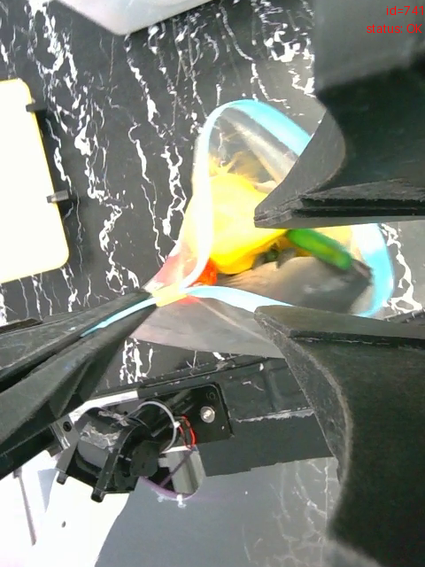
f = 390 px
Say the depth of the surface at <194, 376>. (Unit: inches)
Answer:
about 19.9 in
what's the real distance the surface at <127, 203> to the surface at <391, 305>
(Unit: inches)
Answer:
about 14.0 in
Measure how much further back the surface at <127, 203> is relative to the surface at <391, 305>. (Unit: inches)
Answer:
about 5.0 in
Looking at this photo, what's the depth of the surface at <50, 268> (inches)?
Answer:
about 21.4 in
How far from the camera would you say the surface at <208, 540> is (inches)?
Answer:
about 20.5 in
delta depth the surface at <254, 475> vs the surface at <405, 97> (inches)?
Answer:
about 17.5 in
